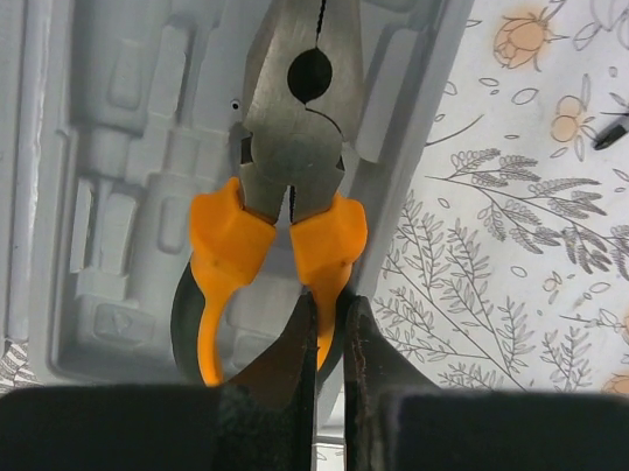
- how far away is the spot at (167,83) from the camera in this shot
[1] 6.0 inches
[2] 28.3 inches
[3] 13.0 inches
[4] 2.7 inches
- [1] 6.0 inches
- Looking at this photo, what's the depth of the spot at (614,360)?
[1] 12.4 inches
[2] 3.6 inches
[3] 5.4 inches
[4] 8.2 inches
- [4] 8.2 inches
- How far does the camera sit from the spot at (138,143)?
[1] 6.4 inches
[2] 13.4 inches
[3] 3.1 inches
- [1] 6.4 inches
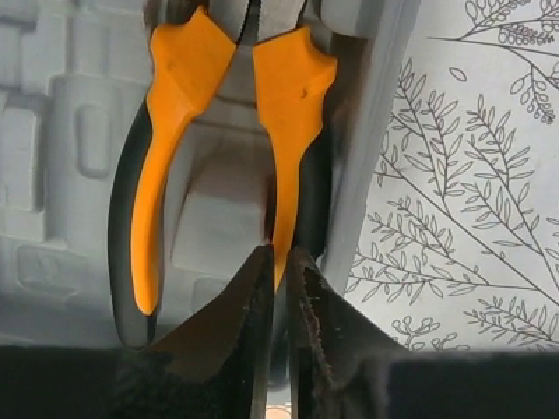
- how far away is the spot at (467,345) from the camera in this shot
[1] 7.6 inches
[2] 4.9 inches
- [1] 7.6 inches
- Looking at this photo, what's the depth of the spot at (102,327)?
[1] 7.0 inches
[2] 12.0 inches
- [1] 7.0 inches
- How far does the camera sit from the spot at (343,56)?
[1] 1.6 inches
[2] 5.3 inches
[3] 2.9 inches
- [2] 5.3 inches
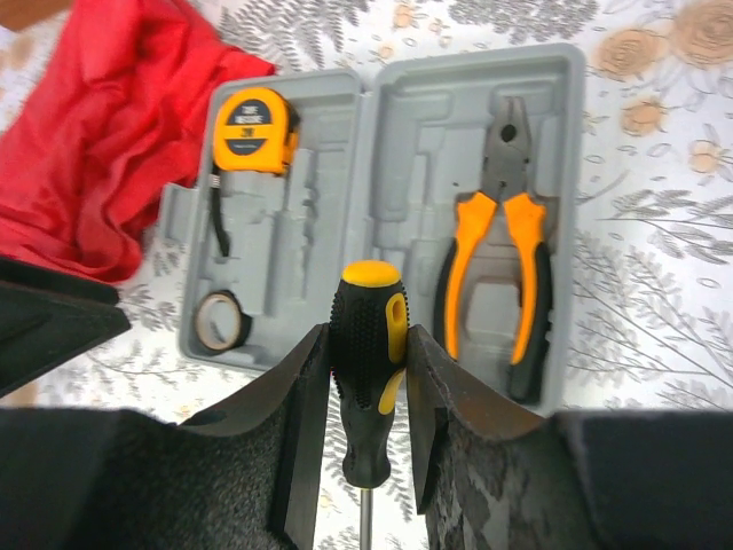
- how far away is the spot at (404,81) from the camera in this shot
[1] 10.8 inches
[2] 18.7 inches
- [1] 10.8 inches
- Looking at this photo, what's the depth of the spot at (165,322)?
[1] 2.9 inches
[2] 8.2 inches
[3] 13.8 inches
[4] 4.9 inches
- [3] 13.8 inches
- How far does the camera sit from the spot at (692,199)?
[1] 8.9 inches
[2] 14.4 inches
- [1] 8.9 inches
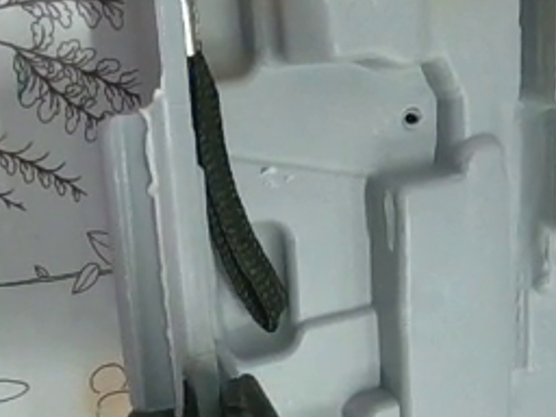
- how far away is the spot at (368,174) from the camera in this shot
[1] 6.0 inches
[2] 12.4 inches
[3] 2.9 inches
[4] 1.4 inches
- [1] 6.0 inches
- Looking at this photo, what's the depth of the spot at (496,296)?
[1] 3.4 inches
[2] 1.8 inches
[3] 6.4 inches
[4] 12.2 inches
- [3] 6.4 inches
- How far does the camera sit from the spot at (107,268)?
[1] 1.4 inches
[2] 2.8 inches
[3] 5.8 inches
- [3] 5.8 inches
